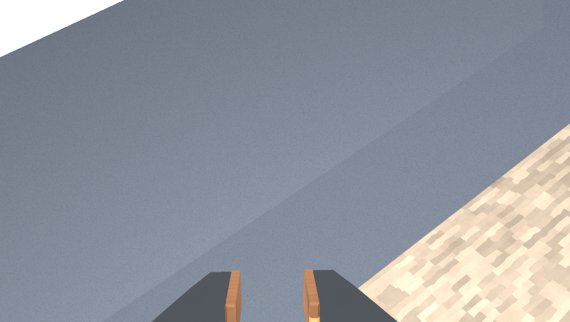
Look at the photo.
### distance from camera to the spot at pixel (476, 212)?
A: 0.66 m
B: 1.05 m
A

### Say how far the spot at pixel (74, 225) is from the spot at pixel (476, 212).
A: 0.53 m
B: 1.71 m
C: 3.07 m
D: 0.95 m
B

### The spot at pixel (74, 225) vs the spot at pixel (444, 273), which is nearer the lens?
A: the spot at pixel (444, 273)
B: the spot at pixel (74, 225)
A

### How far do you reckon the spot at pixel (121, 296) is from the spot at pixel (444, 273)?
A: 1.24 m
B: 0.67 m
A

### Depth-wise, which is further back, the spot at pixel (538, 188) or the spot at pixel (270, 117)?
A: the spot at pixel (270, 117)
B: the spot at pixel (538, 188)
A

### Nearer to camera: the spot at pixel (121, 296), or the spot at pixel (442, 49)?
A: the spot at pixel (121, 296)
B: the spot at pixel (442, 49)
A

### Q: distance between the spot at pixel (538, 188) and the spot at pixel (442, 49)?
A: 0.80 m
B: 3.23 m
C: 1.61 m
C

